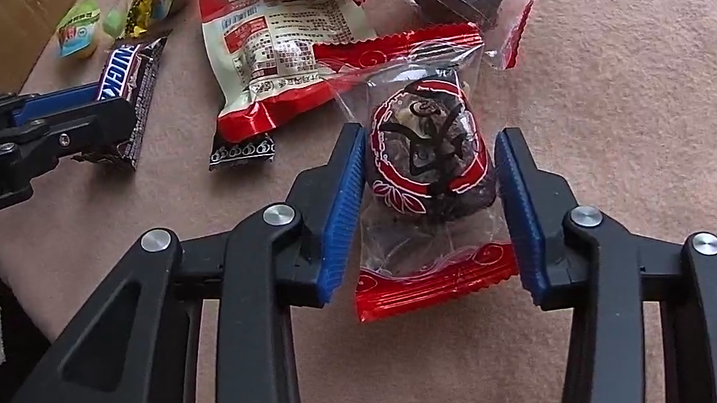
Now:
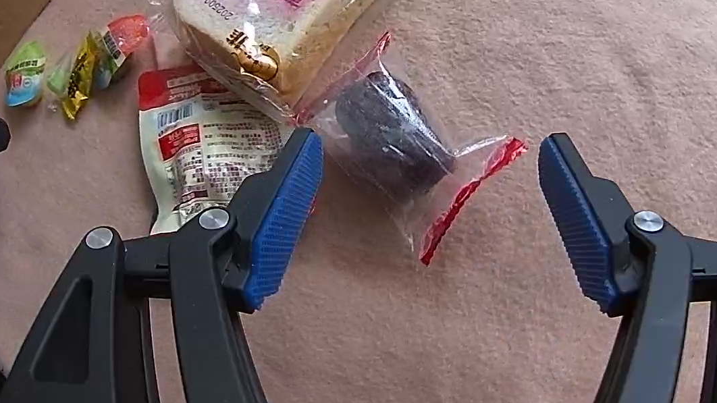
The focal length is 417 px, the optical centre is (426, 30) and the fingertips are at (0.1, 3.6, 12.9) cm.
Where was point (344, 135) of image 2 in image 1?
out of view
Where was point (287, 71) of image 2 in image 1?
out of view
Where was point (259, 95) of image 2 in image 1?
out of view
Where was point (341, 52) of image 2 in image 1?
out of view
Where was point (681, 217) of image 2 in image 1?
out of view
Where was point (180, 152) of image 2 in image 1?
[247, 40]
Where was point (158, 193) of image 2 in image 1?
[226, 85]
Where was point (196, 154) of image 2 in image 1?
[265, 37]
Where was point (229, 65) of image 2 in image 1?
out of view
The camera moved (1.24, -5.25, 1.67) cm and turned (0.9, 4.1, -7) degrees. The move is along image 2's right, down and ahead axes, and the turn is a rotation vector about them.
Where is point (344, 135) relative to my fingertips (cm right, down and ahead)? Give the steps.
Match in image 1: out of view, so can't triangulate
Depth ~ 13.8 cm
Right of the camera ~ -2.8 cm
Down from the camera ~ 3.6 cm
Offset = (right, down, depth) - fingertips = (-2.8, 3.6, 13.8) - (0.1, 3.6, 12.9) = (-2.9, 0.0, 0.9) cm
Between the fingers? maybe
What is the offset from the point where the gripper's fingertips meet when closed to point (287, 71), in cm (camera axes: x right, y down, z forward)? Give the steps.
Match in image 1: out of view, so can't triangulate
Depth ~ 15.5 cm
Right of the camera ~ -5.4 cm
Down from the camera ~ 1.6 cm
Offset = (right, down, depth) - fingertips = (-5.4, 1.6, 15.5) - (0.1, 3.6, 12.9) = (-5.5, -2.0, 2.6) cm
Between the fingers? no
